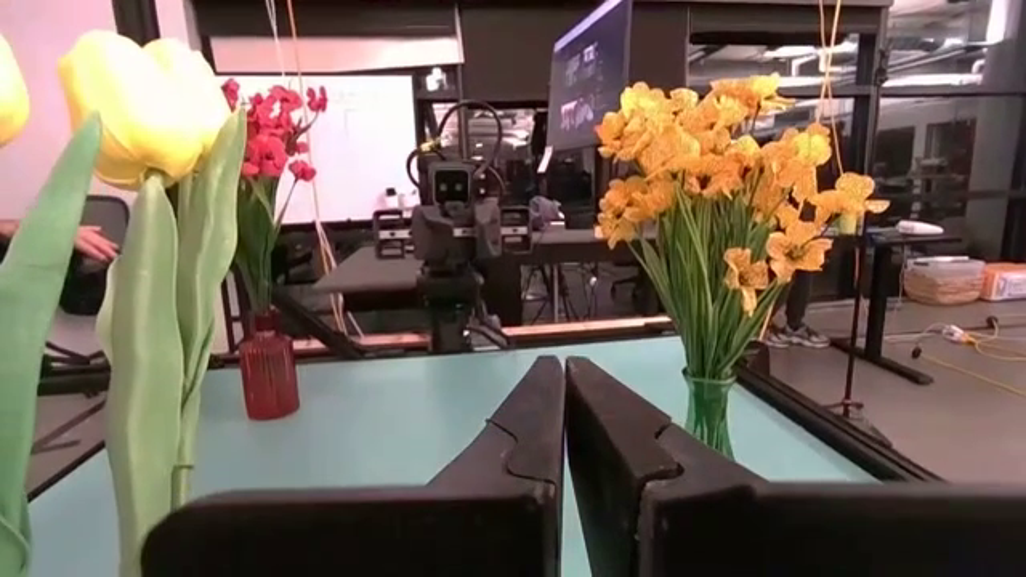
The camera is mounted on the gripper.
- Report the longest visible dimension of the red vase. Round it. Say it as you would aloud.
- twelve centimetres
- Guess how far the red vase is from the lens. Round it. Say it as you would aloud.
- fifty-eight centimetres
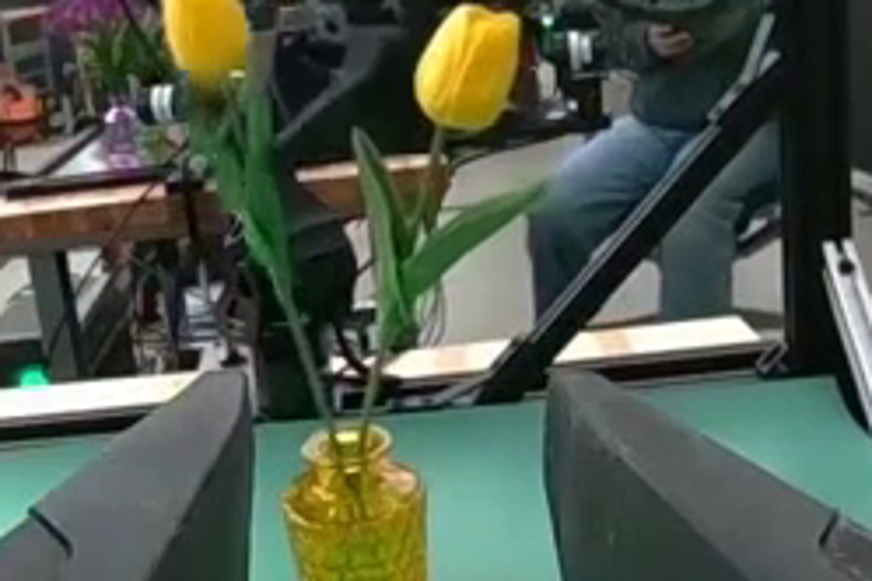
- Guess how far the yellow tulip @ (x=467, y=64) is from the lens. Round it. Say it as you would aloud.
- forty-five centimetres
